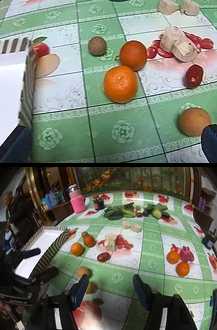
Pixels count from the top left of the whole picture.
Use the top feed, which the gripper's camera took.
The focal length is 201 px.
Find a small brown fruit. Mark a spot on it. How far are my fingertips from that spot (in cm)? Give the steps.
Where the fingertips would meet: pixel (116, 120), depth ≈ 13.1 cm
Small brown fruit: pixel (97, 46), depth ≈ 22.4 cm
Forward = object depth - fingertip depth = 22.4 - 13.1 = 9.3 cm
Right of the fingertips ≈ -2.1 cm
Down from the fingertips ≈ -5.9 cm
Total distance = √(forward² + right² + down²) = √(9.3² + (-2.1)² + (-5.9)²) = 11.2 cm
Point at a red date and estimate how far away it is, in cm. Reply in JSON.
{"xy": [193, 76], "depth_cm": 19.2}
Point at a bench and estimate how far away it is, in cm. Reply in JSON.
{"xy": [126, 135], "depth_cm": 17.0}
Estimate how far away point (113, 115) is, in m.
0.184
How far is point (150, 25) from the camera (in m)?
0.271
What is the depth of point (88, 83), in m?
0.209
